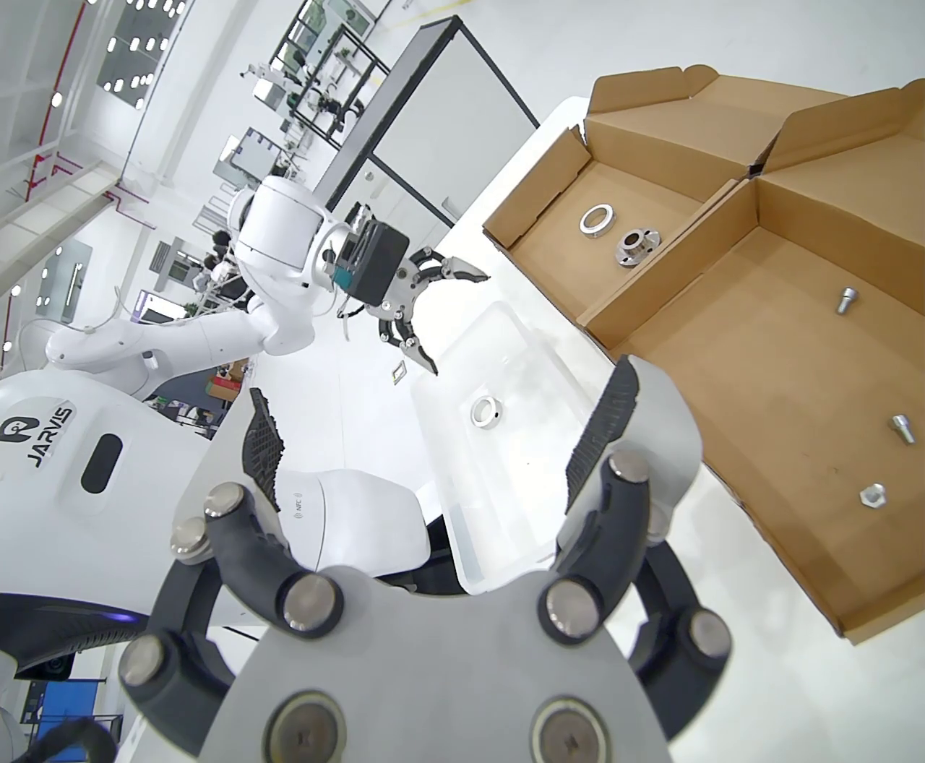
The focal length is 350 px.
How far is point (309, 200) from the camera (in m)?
0.377
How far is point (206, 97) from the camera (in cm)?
459.5
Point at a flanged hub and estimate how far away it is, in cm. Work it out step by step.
Pixel: (636, 246)
Endpoints: (617, 262), (653, 229)
Span in the image = sqrt((653 - 617)**2 + (262 - 229)**2) = 49 px
Real span ~ 5.9 cm
Distance = focal length * real span / span in the image = 350 * 5.9 / 49 = 42.1 cm
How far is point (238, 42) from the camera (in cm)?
428.9
